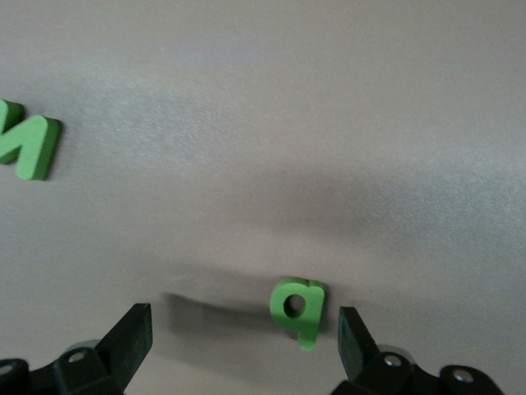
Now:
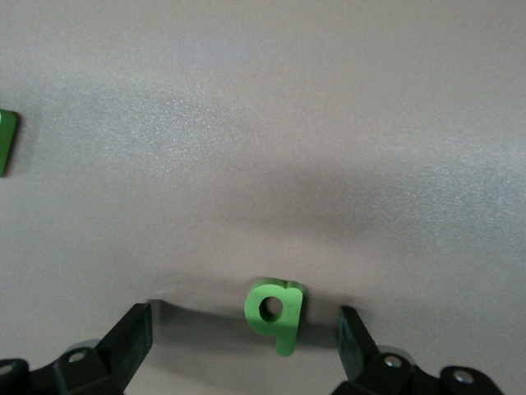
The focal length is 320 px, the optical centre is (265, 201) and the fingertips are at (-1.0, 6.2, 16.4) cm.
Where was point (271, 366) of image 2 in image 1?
[292, 359]
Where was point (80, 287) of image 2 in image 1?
[114, 284]
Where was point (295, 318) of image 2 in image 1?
[316, 315]
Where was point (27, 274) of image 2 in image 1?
[65, 271]
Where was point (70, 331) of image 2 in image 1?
[103, 324]
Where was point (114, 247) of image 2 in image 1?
[148, 247]
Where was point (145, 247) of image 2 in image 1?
[176, 247]
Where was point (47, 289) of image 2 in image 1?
[83, 285]
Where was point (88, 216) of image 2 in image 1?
[123, 217]
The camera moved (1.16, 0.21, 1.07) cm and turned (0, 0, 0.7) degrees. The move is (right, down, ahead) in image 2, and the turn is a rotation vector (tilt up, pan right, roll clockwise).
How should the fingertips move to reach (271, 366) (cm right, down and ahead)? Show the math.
Same point in image 1: (292, 359)
Lens distortion: small
Without the rotation = (292, 359) rotated by (0, 0, -0.7) degrees = (294, 359)
Parallax in x = 294 - 271 = 23 px
Pixels from centre = 294 - 265 = 29 px
Depth = (focal length · move right - pixels from centre · move ahead) / parallax = (320 · 1.16 - 29 · 1.07) / 23 = (371.2 - 31.03) / 23 = 340.17 / 23 = 14.8 cm
Right of the camera = (x - centre x) · depth / focal length = (271 - 265) · 14.8 / 320 = 0.3 cm
Down from the camera = (y - centre y) · depth / focal length = (366 - 201) · 14.8 / 320 = 7.6 cm
From the fingertips = (right, down, depth) - fingertips = (0.3, 7.6, 14.8) - (-1.0, 6.2, 16.4) = (1.3, 1.4, -1.6) cm
Between the fingers? maybe
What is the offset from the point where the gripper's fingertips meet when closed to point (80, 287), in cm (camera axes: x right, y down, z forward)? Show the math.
Same point in image 1: (114, 284)
Lens distortion: small
Without the rotation = (114, 284) rotated by (0, 0, -0.7) degrees = (115, 286)
Parallax in x = 115 - 80 = 35 px
Pixels from centre = 115 - 265 = -150 px
Depth = (focal length · move right - pixels from centre · move ahead) / parallax = (320 · 1.16 - (-150) · 1.07) / 35 = (371.2 - (-160.5)) / 35 = 531.7 / 35 = 15.2 cm
Right of the camera ≈ -8.9 cm
Down from the camera ≈ 4.2 cm
From the fingertips = (right, down, depth) - fingertips = (-8.9, 4.2, 15.2) - (-1.0, 6.2, 16.4) = (-7.9, -2.0, -1.2) cm
Between the fingers? no
